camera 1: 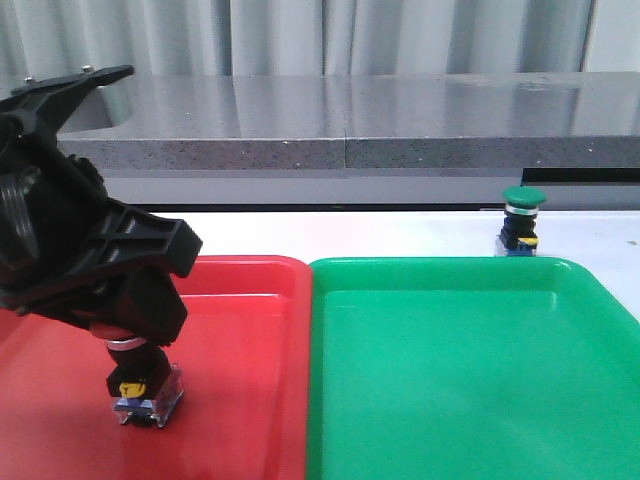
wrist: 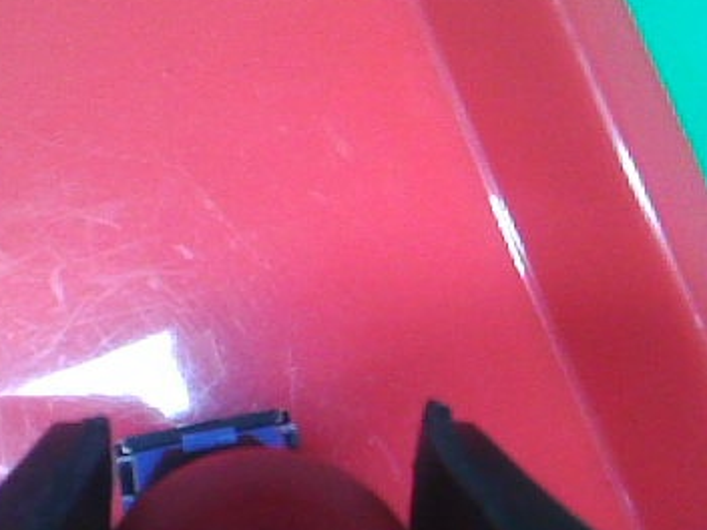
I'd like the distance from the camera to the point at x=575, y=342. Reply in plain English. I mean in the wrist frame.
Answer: Looks like 19.1 cm.
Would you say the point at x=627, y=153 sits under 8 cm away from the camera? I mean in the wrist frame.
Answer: No.
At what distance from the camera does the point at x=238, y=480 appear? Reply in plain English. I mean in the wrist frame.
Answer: 10.8 cm, roughly.
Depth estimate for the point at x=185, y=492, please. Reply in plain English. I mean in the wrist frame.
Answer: 10.7 cm, roughly.
